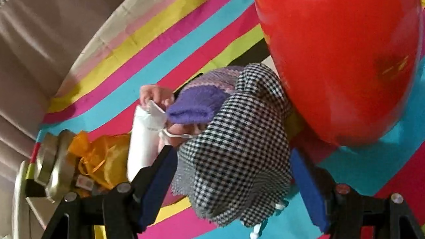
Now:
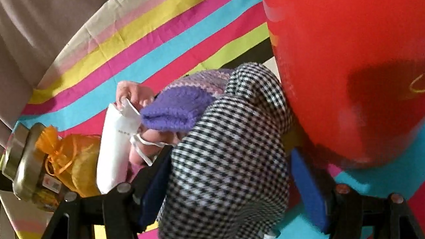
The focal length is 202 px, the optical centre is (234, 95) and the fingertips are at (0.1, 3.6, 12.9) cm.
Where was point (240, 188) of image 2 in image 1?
[252, 165]
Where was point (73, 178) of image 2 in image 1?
[106, 174]
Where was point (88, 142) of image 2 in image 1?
[118, 141]
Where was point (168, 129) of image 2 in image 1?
[191, 122]
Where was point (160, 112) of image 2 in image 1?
[183, 109]
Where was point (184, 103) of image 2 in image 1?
[203, 99]
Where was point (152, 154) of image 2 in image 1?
[178, 144]
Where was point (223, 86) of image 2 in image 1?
[233, 83]
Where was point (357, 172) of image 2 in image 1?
[353, 145]
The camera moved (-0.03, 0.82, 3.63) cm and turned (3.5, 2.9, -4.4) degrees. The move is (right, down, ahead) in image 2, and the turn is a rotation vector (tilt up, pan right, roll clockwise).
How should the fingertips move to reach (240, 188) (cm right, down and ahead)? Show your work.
Match in image 1: (252, 165)
Lens distortion: too large to triangulate
Depth by eye ≈ 8.9 cm
Right of the camera ≈ 0.3 cm
Down from the camera ≈ 4.5 cm
Offset = (right, down, depth) − fingertips = (0.3, 4.5, 8.9) − (0.1, 3.6, 12.9) = (0.2, 0.9, -4.0) cm
Between the fingers? maybe
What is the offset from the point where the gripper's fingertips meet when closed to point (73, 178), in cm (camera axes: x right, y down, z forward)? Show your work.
Match in image 1: (106, 174)
Lens distortion: too large to triangulate
Depth by eye ≈ 18.2 cm
Right of the camera ≈ -20.7 cm
Down from the camera ≈ 10.7 cm
Offset = (right, down, depth) − fingertips = (-20.7, 10.7, 18.2) − (0.1, 3.6, 12.9) = (-20.8, 7.1, 5.3) cm
Between the fingers? no
